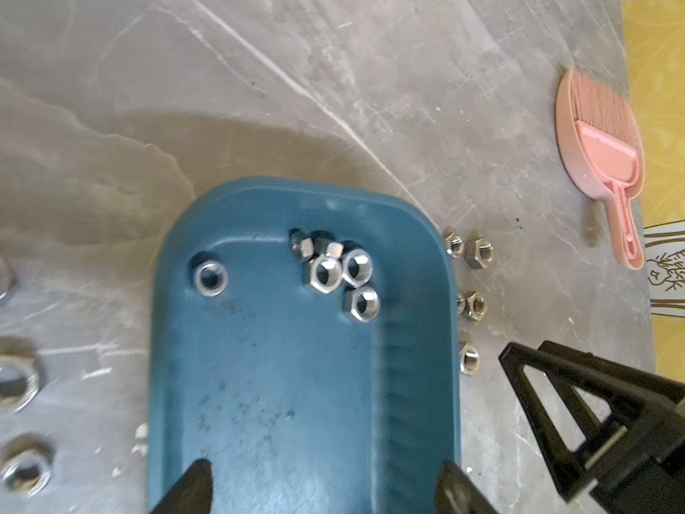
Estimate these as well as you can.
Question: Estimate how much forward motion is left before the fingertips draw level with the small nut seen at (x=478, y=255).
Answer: ~21.4 centimetres

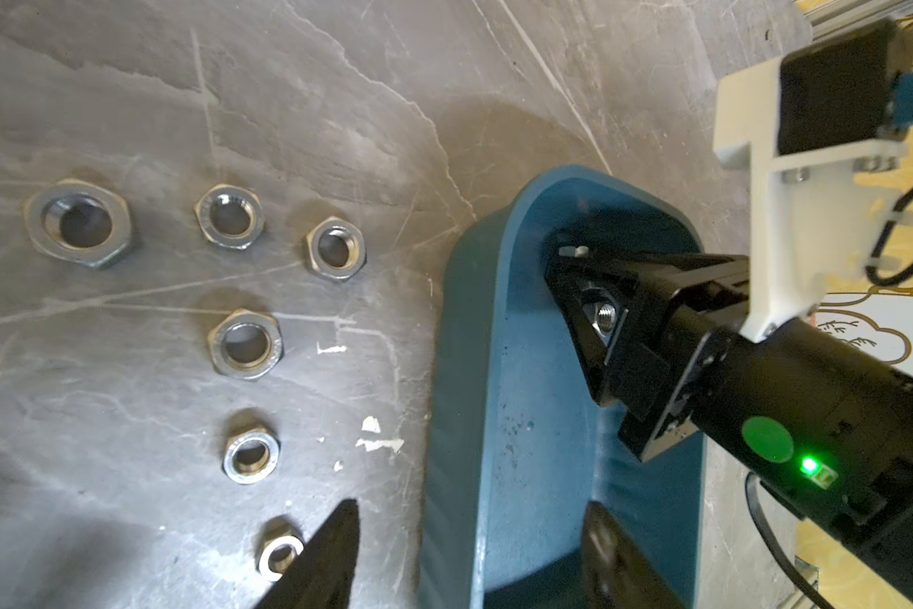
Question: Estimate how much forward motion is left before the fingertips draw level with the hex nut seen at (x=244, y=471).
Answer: ~4.3 centimetres

